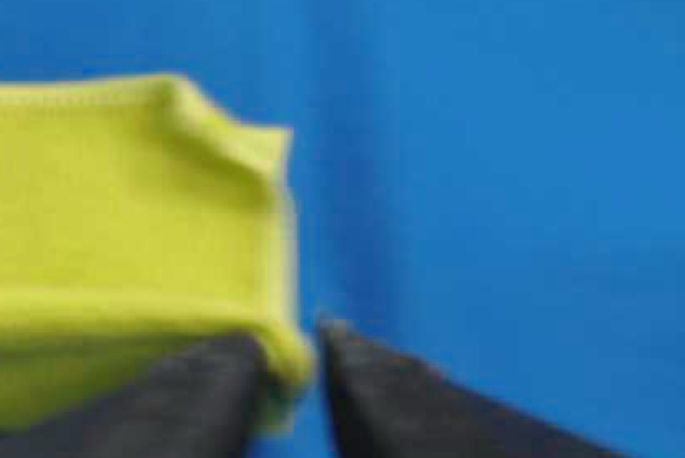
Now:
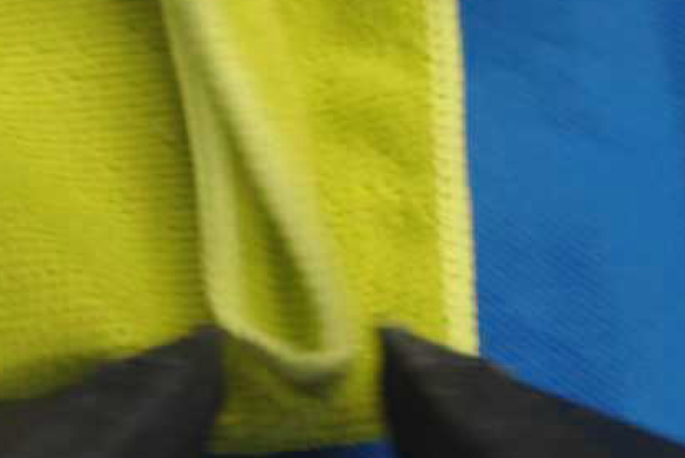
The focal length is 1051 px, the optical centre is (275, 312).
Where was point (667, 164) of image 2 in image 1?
out of view
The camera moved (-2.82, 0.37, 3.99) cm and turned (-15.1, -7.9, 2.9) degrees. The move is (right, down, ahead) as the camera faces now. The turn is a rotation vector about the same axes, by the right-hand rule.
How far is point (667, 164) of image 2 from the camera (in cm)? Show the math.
Same point in image 1: out of view, so can't triangulate
Depth by eye ≈ 18.1 cm
